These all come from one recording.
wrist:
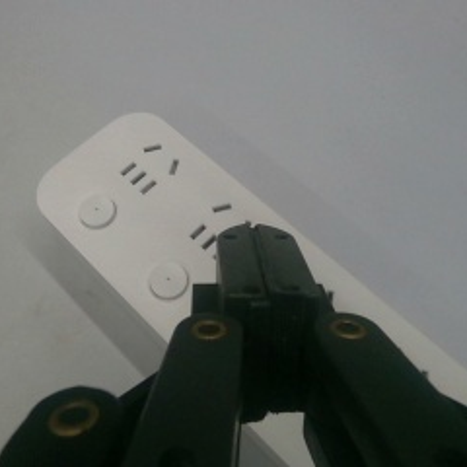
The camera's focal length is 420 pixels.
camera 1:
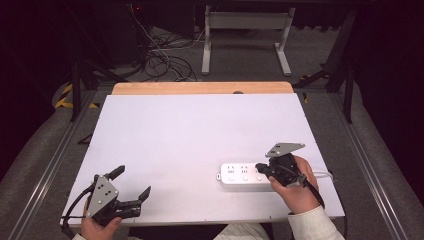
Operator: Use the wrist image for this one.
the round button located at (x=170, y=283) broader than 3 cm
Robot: nope
